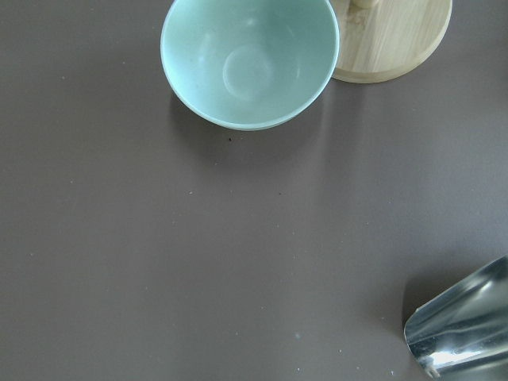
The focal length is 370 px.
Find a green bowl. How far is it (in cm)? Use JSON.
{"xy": [248, 63], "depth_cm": 32.8}
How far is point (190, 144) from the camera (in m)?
0.33
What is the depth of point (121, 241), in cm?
32.3
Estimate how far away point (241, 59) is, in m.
0.33
